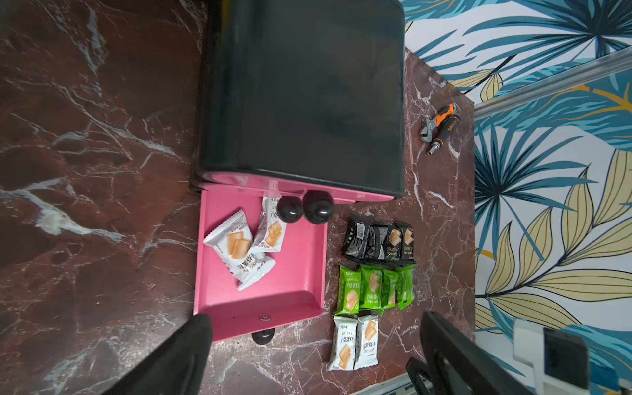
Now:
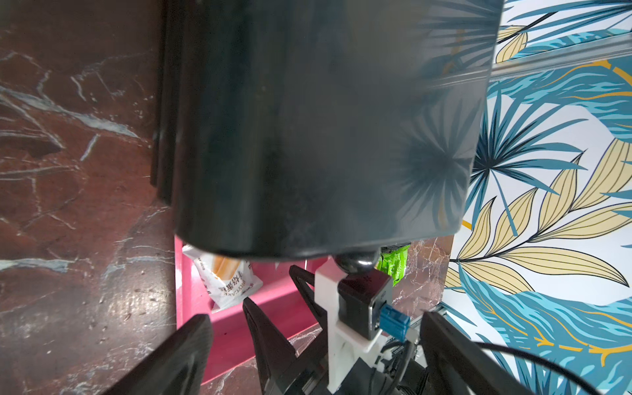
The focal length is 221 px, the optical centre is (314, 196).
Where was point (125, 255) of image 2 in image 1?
[158, 236]
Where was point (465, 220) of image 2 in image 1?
[485, 249]
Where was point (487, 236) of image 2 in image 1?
[511, 264]
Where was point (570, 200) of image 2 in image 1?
[590, 215]
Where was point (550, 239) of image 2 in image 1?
[581, 260]
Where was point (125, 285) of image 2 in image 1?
[155, 260]
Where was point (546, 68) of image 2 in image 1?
[530, 99]
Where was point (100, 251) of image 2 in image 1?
[142, 231]
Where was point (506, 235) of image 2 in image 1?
[532, 261]
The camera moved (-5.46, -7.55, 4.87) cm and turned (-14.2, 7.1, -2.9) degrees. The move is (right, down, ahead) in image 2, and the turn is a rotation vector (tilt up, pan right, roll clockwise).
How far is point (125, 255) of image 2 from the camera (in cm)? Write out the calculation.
Match in image 1: (158, 236)
Lens distortion: small
Without the rotation = (158, 236) rotated by (14.2, -7.1, 2.9) degrees = (114, 173)
Shift in y = 173 - 255 = -82 px
Pixels from centre = 173 - 196 = -23 px
Depth = (focal length * move down - pixels from centre * move ahead) / shift = (221 * (-7.55) - (-23) * 4.87) / (-82) = (-1668.55 - (-112.01)) / (-82) = -1556.54 / (-82) = 19.0 cm
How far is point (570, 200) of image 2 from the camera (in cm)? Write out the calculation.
Match in image 1: (590, 215)
Lens distortion: small
Without the rotation = (590, 215) rotated by (14.2, -7.1, 2.9) degrees = (530, 173)
Shift in x = 530 - 570 = -40 px
Pixels from centre = 530 - 314 = 216 px
Depth = (focal length * move right - pixels from centre * move ahead) / shift = (221 * (-5.46) - 216 * 4.87) / (-40) = (-1206.66 - 1051.92) / (-40) = -2258.58 / (-40) = 56.5 cm
